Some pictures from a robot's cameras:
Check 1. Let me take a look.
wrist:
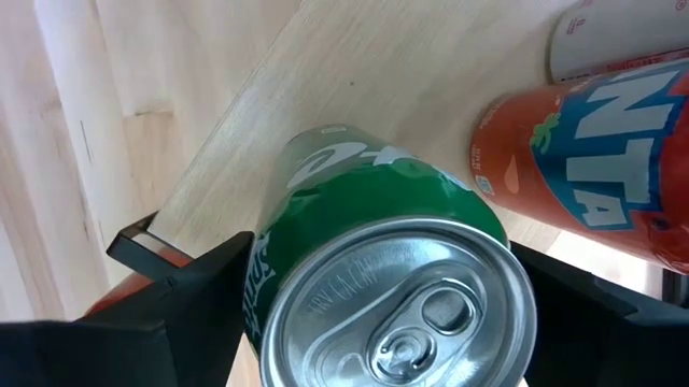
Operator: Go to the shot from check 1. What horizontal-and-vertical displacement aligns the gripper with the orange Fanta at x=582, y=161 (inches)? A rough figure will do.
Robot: 3 inches to the right and 1 inch up
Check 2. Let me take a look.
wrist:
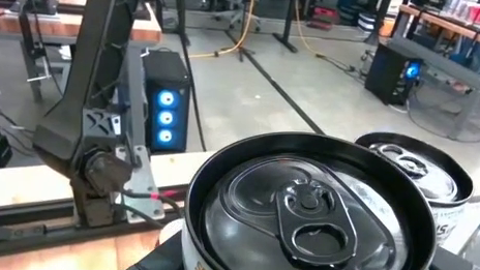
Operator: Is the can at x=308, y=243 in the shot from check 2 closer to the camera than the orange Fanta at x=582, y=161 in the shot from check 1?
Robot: yes
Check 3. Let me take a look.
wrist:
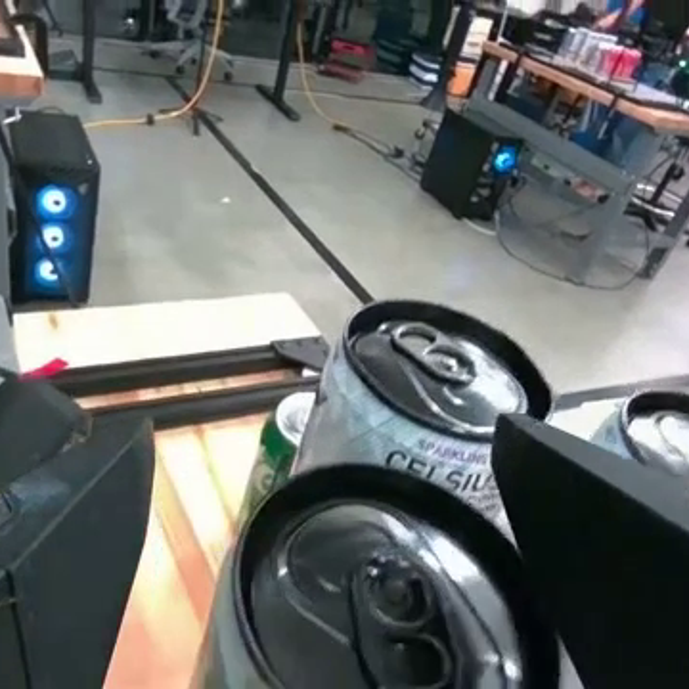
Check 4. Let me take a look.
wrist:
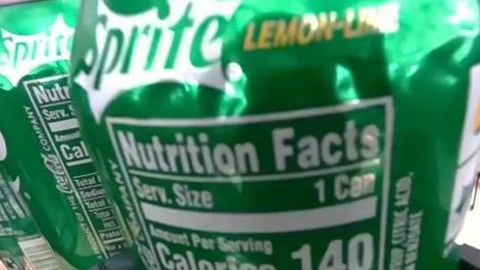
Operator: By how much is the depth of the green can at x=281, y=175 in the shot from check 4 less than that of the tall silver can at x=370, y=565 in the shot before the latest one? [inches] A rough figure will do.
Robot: 2 inches
